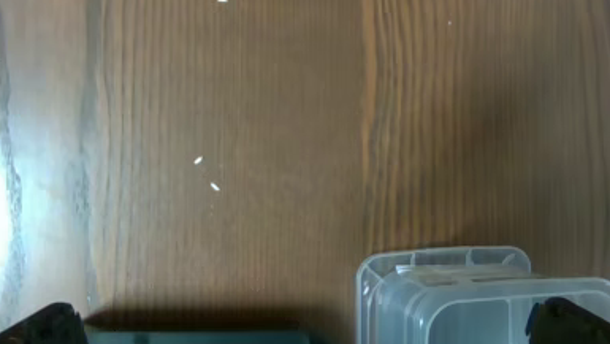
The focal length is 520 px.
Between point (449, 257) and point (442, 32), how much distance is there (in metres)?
0.175

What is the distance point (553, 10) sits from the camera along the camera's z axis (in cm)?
41.9

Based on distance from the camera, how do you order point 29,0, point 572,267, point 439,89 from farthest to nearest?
1. point 572,267
2. point 439,89
3. point 29,0

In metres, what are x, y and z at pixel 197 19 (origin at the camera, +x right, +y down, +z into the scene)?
(-0.076, -0.107, 0.358)

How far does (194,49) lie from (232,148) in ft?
0.242

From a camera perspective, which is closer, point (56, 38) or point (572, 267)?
point (56, 38)

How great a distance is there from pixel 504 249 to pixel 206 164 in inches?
9.43

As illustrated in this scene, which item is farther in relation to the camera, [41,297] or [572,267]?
[572,267]

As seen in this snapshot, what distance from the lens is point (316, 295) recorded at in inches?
14.96

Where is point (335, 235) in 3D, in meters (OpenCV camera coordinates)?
(0.022, 0.046, 0.383)

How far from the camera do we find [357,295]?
38.5 centimetres

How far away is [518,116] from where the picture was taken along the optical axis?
1.357ft

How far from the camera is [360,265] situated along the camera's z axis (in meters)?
0.387

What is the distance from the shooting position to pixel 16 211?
0.335m

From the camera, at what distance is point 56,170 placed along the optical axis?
34.0 centimetres

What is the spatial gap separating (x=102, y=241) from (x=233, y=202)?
92 mm

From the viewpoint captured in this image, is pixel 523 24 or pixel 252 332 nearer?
pixel 252 332

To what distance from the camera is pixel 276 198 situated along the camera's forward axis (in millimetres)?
373

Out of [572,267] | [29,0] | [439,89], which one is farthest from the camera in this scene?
[572,267]

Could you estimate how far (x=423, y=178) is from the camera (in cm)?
39.7

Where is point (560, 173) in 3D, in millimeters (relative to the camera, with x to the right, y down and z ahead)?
(210, 1, 422)

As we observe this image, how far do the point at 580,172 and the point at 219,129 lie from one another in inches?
11.73

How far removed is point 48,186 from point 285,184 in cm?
16.0
